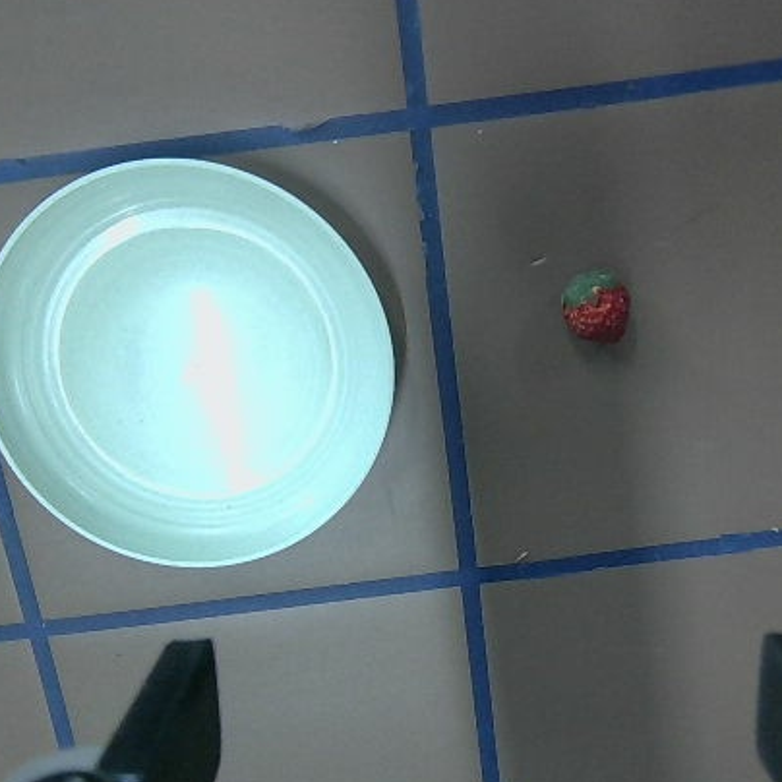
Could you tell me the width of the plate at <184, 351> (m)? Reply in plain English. Probably around 0.197 meters.
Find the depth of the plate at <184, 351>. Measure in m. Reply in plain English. Roughly 0.446 meters.
